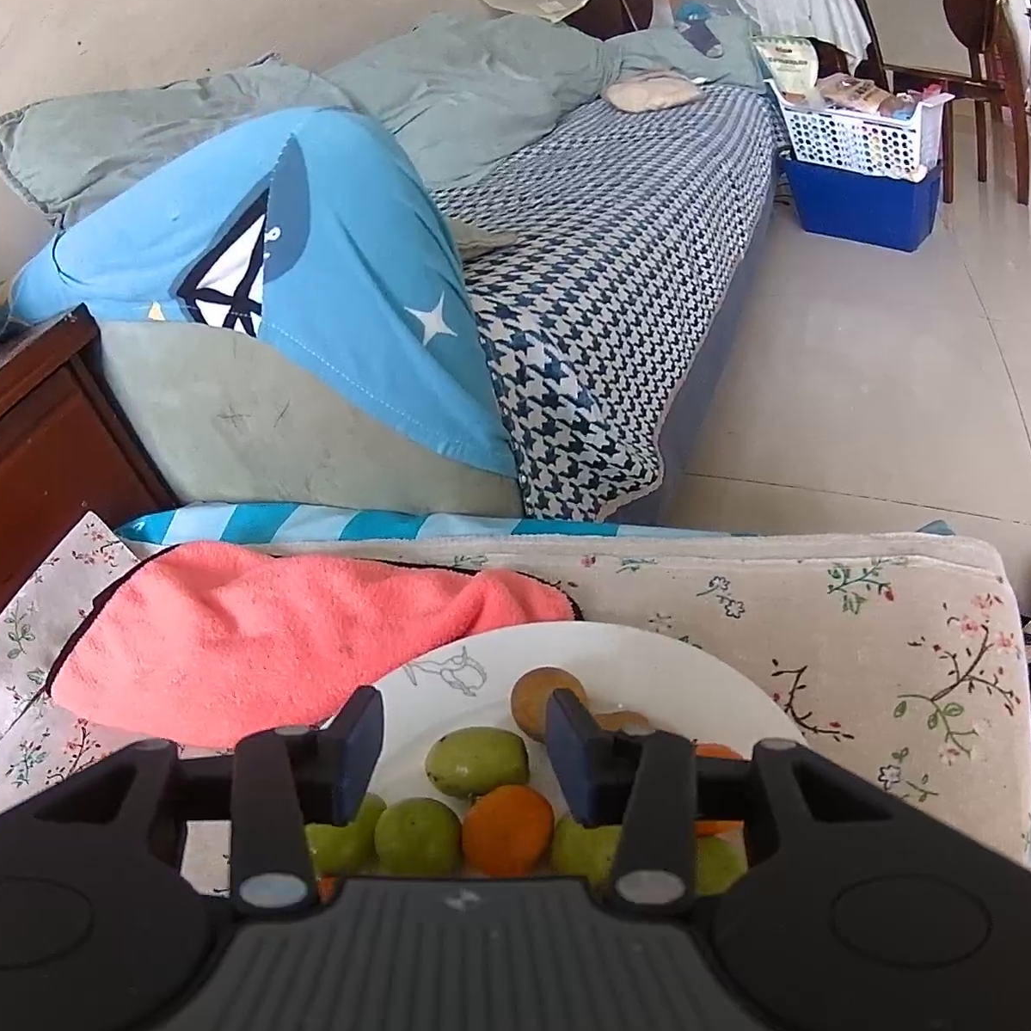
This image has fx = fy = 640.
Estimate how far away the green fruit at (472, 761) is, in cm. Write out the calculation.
Actual span ≈ 3.5 cm
Edges: (426, 774), (525, 747)
Span in pixels = √((525 − 426)² + (774 − 747)²) = 103 px
Depth = focal length × actual span / span in pixels = 640 × 3.5 / 103 = 21.7 cm
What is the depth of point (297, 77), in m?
0.806
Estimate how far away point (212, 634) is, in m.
0.303
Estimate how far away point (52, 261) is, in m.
0.385
